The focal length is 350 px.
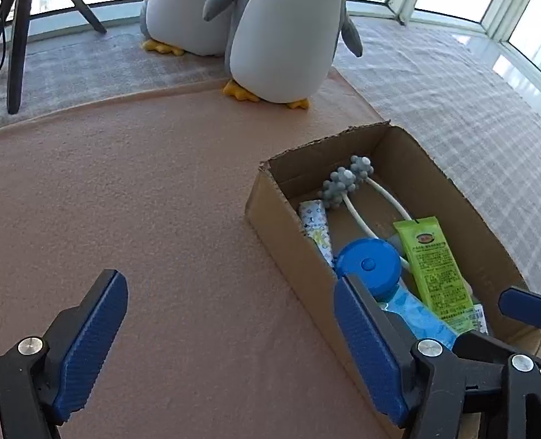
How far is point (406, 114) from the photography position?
0.478 meters

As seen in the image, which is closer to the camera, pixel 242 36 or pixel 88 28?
pixel 242 36

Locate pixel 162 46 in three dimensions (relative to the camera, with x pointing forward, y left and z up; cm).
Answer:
(40.3, 13.8, 22.5)

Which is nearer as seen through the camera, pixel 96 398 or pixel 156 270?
pixel 96 398

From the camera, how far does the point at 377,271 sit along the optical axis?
245 millimetres

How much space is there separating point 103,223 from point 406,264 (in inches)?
9.70

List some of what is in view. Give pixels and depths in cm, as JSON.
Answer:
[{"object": "pink mat", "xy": [58, 248], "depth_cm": 23.3}]

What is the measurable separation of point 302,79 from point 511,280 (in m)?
0.299

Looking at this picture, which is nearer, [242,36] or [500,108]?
[242,36]

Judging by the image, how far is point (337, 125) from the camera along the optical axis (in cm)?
40.6

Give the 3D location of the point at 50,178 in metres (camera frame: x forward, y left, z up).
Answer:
(0.262, 0.191, 0.032)

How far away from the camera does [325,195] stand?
29.8 cm

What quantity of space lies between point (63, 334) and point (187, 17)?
15.66 inches

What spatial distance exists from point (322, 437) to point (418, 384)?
185mm

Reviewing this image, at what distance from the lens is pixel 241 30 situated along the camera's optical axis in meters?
0.319

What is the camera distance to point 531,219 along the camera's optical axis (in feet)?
1.427

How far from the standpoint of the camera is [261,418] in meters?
0.213

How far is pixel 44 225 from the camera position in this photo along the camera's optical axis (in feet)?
0.781
